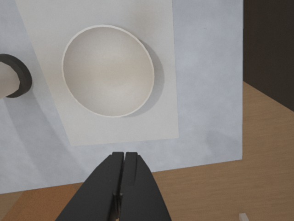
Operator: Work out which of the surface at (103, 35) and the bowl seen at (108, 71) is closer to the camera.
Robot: The surface at (103, 35)
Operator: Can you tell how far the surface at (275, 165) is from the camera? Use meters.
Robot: Around 1.478 meters
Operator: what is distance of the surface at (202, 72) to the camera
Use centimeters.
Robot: Around 35.1 centimeters
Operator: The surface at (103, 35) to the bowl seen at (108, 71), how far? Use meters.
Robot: Around 0.070 meters
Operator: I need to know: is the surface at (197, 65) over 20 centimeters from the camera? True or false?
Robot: True
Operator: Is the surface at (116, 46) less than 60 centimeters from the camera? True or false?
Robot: True
